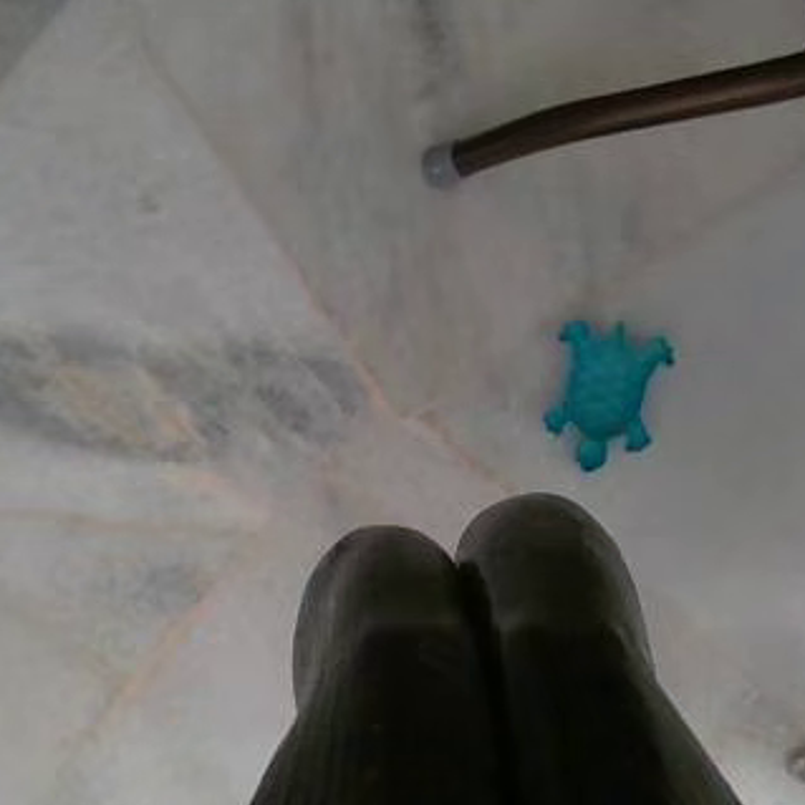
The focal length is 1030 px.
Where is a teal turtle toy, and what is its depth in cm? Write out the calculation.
Location: (606, 387)
Edge pixels: (594, 470), (621, 323)
Size in the image = √((621 - 594)² + (470 - 323)²) = 149 px
True size ≈ 9.2 cm
Depth = focal length · true size / size in the image = 1030 · 9.2 / 149 = 63.6 cm
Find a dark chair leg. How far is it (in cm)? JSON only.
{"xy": [783, 82], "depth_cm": 50.1}
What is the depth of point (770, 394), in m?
0.64
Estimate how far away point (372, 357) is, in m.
0.66
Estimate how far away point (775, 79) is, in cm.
50.2
